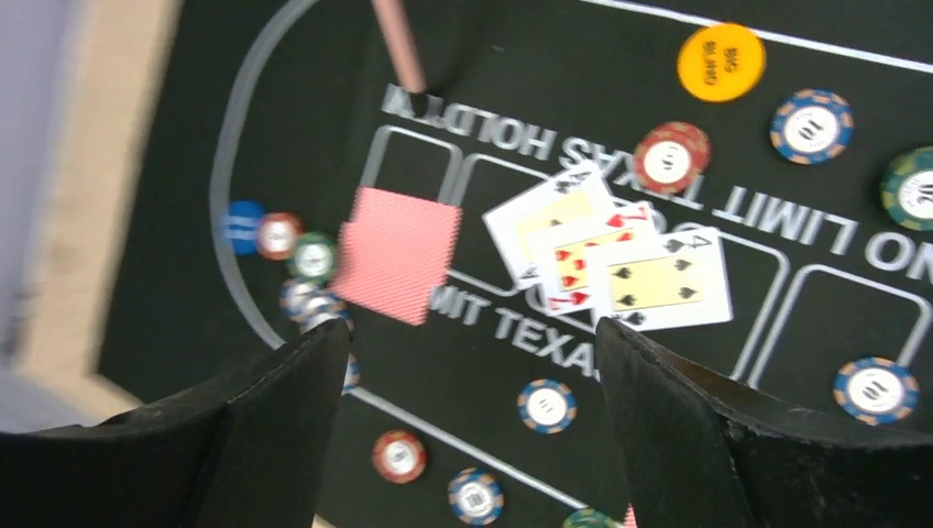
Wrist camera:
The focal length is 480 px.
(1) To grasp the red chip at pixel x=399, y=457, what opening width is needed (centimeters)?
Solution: 4.3 cm
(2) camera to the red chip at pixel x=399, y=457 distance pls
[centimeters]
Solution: 38.0 cm
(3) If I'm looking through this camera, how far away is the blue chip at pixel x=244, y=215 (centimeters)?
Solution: 42.6 cm
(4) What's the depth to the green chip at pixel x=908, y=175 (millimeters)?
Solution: 263 mm
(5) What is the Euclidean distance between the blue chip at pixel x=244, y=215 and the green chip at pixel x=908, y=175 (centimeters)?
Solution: 47.6 cm
